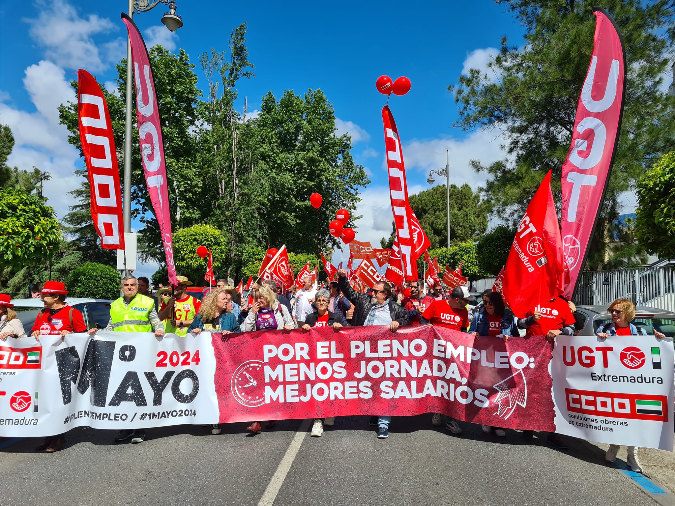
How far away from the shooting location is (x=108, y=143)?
6.87 metres

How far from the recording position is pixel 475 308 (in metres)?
7.39

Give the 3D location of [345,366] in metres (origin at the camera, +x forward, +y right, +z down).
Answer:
(5.52, 0.10, 1.40)

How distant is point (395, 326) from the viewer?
545 centimetres

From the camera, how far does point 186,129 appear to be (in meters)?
27.4

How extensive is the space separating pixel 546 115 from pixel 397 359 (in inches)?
524

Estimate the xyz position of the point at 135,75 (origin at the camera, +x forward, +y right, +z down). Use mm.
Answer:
(7031, -3164, -2777)

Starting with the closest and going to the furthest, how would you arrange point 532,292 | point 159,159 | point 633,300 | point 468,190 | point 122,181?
point 532,292
point 159,159
point 633,300
point 122,181
point 468,190

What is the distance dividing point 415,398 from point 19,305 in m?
6.32

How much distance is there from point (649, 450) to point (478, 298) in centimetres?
1391

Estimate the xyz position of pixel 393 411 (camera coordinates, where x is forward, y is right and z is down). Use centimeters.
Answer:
(539, 67, 190)

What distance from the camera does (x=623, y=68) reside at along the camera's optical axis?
19.7ft

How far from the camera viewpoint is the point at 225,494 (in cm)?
372

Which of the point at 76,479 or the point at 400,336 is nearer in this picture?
the point at 76,479

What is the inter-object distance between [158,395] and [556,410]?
4.51 meters

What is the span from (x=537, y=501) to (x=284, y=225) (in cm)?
3166

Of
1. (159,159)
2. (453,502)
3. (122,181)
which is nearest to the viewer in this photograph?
(453,502)

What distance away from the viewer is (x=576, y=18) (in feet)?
48.2

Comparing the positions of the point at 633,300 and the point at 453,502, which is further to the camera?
the point at 633,300

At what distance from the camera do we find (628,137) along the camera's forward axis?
44.6ft

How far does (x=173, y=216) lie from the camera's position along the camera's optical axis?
28.5 meters

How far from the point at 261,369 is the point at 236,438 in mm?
823

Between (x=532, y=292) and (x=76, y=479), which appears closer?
(x=76, y=479)
